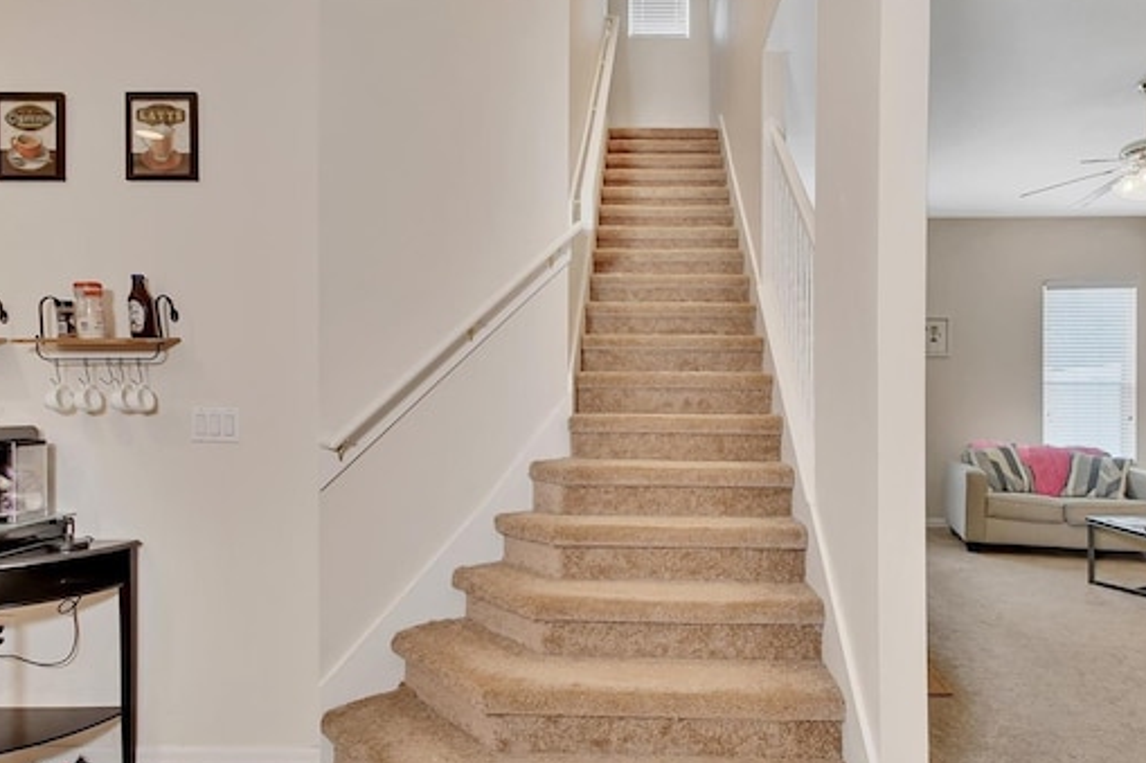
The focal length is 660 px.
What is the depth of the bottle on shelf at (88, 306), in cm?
203.7
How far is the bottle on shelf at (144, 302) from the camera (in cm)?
208.2
